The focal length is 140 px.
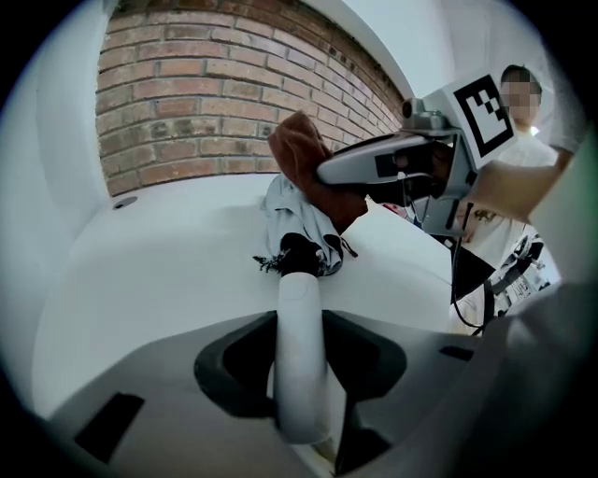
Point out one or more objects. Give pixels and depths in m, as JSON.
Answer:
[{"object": "umbrella", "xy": [302, 221], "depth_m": 0.133}]

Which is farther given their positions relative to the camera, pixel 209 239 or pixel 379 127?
pixel 379 127

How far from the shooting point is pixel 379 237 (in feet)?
0.854

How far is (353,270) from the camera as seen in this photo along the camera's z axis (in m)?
0.177

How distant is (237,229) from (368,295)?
19.8 cm

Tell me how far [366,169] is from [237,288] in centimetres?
16.1

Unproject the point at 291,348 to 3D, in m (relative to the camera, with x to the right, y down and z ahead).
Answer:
(-0.005, 0.078, 0.085)

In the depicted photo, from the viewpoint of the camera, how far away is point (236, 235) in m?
0.190

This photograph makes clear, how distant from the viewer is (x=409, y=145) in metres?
0.080

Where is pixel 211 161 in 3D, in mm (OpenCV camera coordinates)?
(-266, -235, 363)

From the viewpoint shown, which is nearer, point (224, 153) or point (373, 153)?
point (373, 153)

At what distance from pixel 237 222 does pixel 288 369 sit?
0.665ft

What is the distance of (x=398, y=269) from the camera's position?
7.56 inches

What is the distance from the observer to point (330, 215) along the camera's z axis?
0.143 meters

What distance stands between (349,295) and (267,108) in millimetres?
556

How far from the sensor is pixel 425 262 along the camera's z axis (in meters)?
0.218

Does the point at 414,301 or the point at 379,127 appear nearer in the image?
the point at 414,301

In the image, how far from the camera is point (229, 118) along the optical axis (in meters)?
0.318
